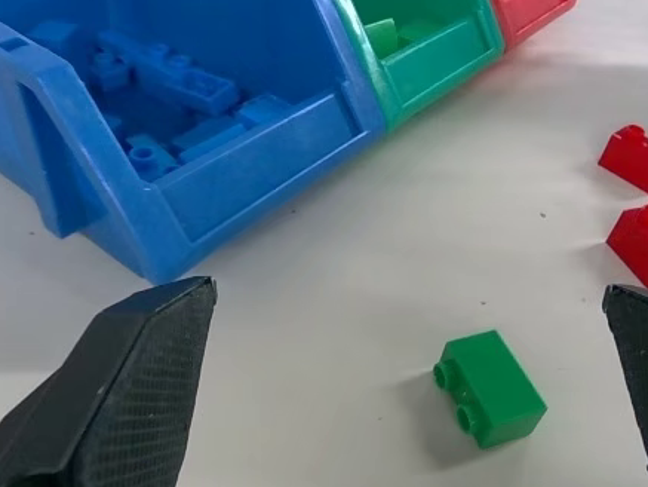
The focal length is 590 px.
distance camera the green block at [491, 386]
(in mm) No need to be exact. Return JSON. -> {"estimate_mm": 166}
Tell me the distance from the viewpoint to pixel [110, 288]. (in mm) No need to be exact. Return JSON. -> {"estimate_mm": 207}
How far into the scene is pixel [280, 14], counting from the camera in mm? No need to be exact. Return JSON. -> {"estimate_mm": 237}
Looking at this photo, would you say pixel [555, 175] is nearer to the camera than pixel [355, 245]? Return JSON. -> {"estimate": false}
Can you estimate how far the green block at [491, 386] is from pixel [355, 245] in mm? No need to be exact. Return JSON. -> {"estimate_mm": 82}
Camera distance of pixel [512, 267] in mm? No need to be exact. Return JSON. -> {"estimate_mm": 225}
